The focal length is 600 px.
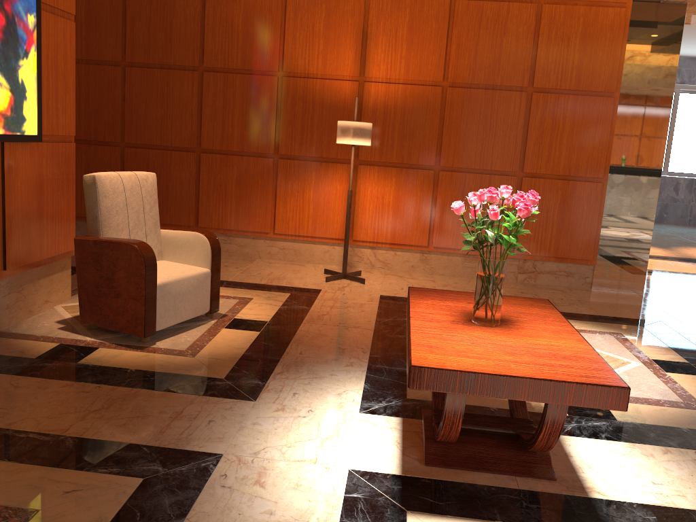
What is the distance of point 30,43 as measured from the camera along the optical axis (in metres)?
3.49

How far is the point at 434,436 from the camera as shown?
253 cm

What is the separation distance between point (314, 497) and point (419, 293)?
1194 mm

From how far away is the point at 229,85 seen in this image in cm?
596

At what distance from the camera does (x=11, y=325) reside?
370 cm

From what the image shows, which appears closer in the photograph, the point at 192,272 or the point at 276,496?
the point at 276,496

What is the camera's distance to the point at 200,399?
2.88m

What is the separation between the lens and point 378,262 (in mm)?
6132

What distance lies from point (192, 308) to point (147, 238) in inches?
22.8

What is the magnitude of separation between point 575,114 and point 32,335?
15.9ft

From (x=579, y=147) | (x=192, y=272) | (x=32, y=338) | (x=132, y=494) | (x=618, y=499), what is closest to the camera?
(x=132, y=494)

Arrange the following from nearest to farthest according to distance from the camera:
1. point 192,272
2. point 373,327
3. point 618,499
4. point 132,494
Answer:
point 132,494 < point 618,499 < point 192,272 < point 373,327

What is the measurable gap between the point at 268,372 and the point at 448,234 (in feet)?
10.3

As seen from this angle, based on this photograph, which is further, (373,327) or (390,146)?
(390,146)

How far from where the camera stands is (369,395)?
305 cm

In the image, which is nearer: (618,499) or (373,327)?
(618,499)

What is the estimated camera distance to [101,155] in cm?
619

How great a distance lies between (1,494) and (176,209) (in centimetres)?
435

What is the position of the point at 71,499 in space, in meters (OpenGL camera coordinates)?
(-0.94, -0.89, -2.05)

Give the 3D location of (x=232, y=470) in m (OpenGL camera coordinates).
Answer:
(-0.44, -0.89, -2.29)

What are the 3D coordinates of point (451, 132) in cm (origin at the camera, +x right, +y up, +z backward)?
(100, 100, -582)

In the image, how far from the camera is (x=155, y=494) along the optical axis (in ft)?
6.91

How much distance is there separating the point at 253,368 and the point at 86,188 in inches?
60.6
